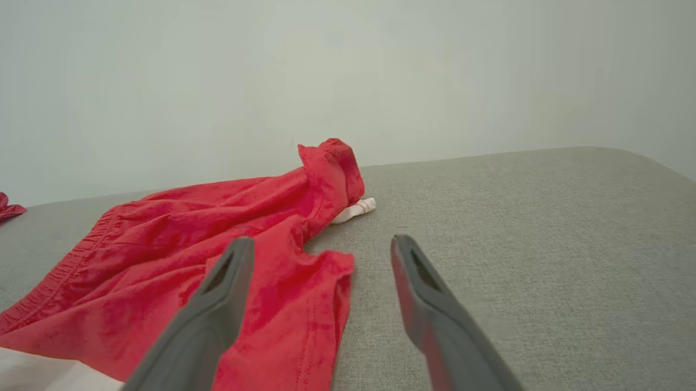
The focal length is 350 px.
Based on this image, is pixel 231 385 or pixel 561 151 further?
pixel 561 151

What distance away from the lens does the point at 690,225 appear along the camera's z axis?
28.6 cm

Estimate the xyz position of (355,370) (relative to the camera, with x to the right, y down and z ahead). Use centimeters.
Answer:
(0.4, 10.5, 20.2)

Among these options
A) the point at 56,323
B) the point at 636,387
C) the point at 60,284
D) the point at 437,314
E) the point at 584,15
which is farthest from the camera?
the point at 584,15

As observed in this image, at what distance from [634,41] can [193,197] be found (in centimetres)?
68.7

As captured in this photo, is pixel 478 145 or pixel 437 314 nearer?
pixel 437 314

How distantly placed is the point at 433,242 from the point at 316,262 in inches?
4.12

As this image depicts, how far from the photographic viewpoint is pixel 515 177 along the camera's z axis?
39.3 centimetres

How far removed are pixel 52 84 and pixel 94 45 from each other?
0.432 ft

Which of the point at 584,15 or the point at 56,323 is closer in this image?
the point at 56,323

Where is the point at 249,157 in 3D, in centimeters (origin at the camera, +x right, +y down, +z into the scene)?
(-19.5, -7.5, 67.8)

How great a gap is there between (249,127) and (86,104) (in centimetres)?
32.4

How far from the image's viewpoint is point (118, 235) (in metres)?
0.29

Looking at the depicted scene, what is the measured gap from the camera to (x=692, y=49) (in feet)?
1.80

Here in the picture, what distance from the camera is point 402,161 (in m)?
0.67

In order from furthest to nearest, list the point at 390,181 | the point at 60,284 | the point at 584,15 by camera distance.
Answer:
the point at 584,15 > the point at 390,181 > the point at 60,284

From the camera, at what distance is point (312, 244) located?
1.014 feet

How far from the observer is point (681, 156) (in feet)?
2.05

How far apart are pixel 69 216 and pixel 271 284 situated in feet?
1.31

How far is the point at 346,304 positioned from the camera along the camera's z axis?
22.9cm

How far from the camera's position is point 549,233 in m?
0.29

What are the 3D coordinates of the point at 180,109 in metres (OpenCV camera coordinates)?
(-0.314, -0.161, 0.640)

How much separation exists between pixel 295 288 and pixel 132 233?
151 millimetres
